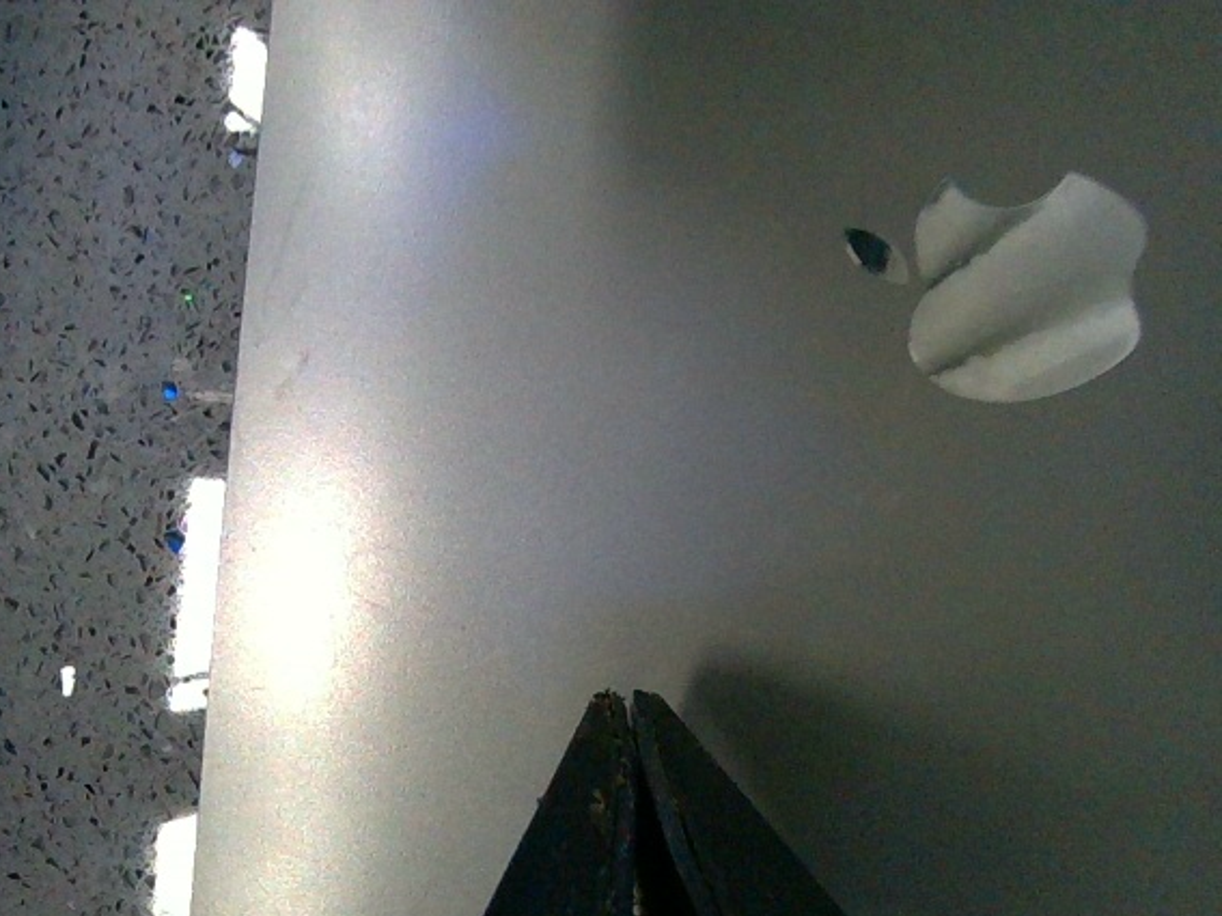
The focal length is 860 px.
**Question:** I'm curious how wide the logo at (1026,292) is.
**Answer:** 1.0 in

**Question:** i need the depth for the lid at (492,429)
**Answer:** 4.5 in

